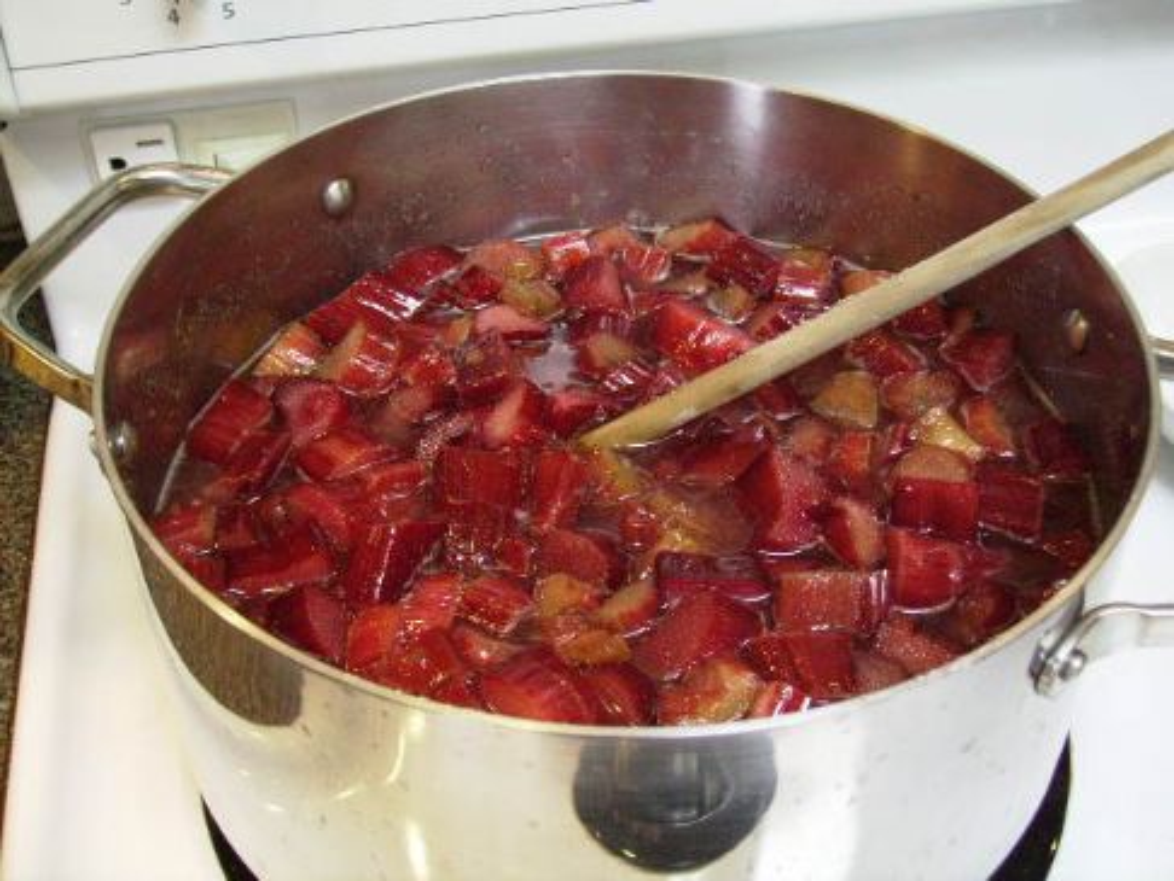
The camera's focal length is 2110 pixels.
(1) What distance is the electric stove burner at pixel (1015, 867) from the camera at? Use mm.
Solution: 599
(2) In the real world which is larger: the electric stove burner at pixel (1015, 867) or the chopped rhubarb piece at pixel (694, 633)?
Solution: electric stove burner
(3) Work out which of the pot rim at pixel (600, 730) and the chopped rhubarb piece at pixel (694, 633) is closer to the camera.
Solution: pot rim
(4) Okay, and how long is the pot rim at pixel (600, 730)? Use mm.
Solution: 244
(5) Measure how far the electric stove burner at pixel (1015, 867) and the pot rim at pixel (600, 730) are from each other. Use mm.
Solution: 192
